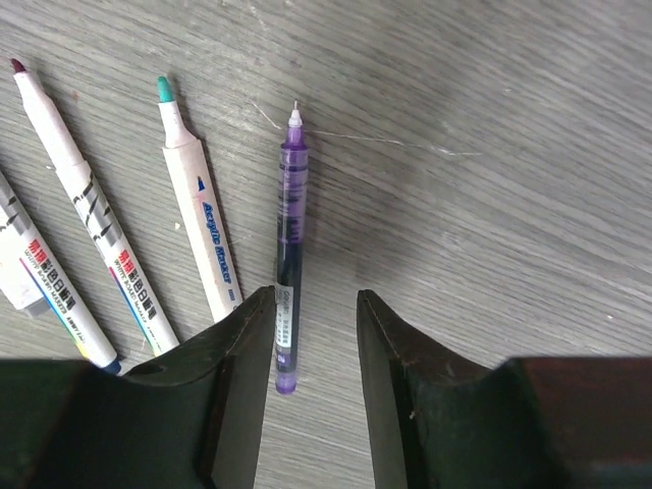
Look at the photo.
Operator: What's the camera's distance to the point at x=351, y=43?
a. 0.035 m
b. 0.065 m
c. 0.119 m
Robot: c.
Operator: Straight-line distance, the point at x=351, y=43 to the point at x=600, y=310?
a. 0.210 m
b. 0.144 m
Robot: b.
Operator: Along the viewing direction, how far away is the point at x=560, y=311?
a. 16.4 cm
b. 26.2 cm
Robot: a.
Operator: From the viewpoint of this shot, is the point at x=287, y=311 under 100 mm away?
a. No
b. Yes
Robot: a.
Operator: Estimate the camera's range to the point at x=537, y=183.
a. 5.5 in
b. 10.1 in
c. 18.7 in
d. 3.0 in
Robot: a.
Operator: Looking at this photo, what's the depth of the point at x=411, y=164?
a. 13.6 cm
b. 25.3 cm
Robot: a.
